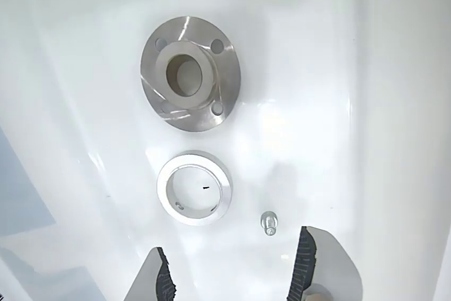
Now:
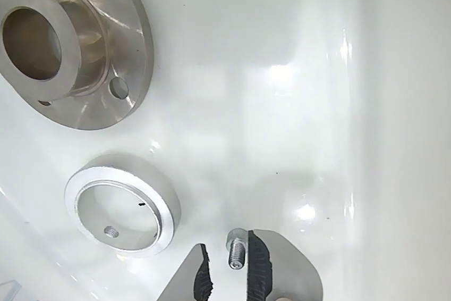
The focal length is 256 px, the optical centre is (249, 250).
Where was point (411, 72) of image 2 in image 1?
[384, 115]
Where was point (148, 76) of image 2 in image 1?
[234, 103]
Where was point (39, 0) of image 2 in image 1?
[195, 51]
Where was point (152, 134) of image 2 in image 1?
[226, 139]
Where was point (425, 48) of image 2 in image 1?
[391, 103]
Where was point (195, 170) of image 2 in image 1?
[248, 165]
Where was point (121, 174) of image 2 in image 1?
[206, 161]
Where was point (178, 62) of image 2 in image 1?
[253, 98]
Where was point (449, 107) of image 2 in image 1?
[406, 137]
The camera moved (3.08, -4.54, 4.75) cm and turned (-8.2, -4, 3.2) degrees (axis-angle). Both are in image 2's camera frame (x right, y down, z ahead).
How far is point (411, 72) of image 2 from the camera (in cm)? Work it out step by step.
Same point in image 1: (384, 115)
Lens distortion: too large to triangulate
Depth by eye: about 8.2 cm
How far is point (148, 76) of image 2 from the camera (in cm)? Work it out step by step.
Same point in image 1: (234, 103)
Lens distortion: too large to triangulate
Depth by eye: about 8.6 cm
